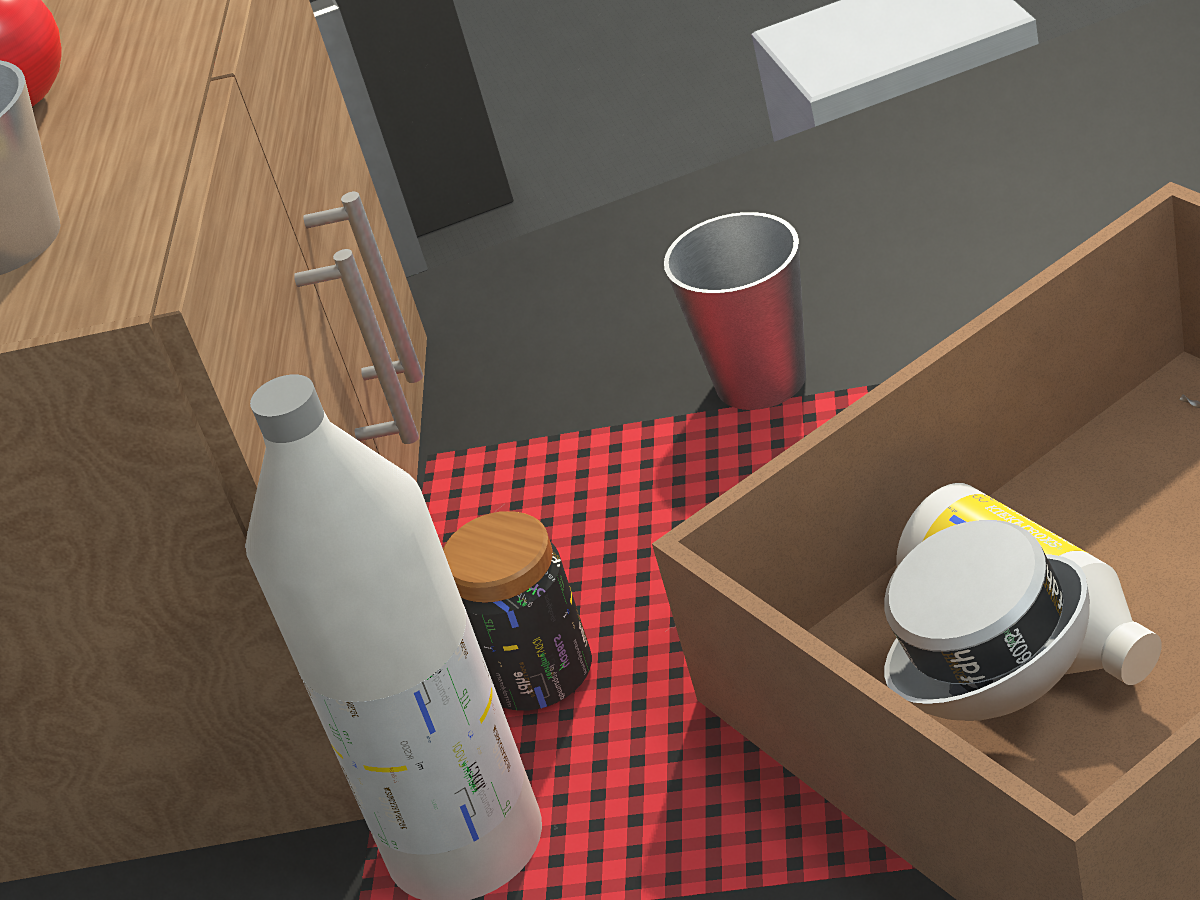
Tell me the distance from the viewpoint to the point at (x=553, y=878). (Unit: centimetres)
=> approx. 113.9 cm
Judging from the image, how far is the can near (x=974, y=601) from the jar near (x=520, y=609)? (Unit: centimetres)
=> approx. 25.6 cm
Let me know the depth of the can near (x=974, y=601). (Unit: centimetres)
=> approx. 106.7 cm
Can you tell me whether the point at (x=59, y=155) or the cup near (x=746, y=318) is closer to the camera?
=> the point at (x=59, y=155)
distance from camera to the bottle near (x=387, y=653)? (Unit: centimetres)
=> approx. 103.0 cm
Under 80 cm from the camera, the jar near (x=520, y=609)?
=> nope
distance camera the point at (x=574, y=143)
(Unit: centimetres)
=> approx. 336.8 cm
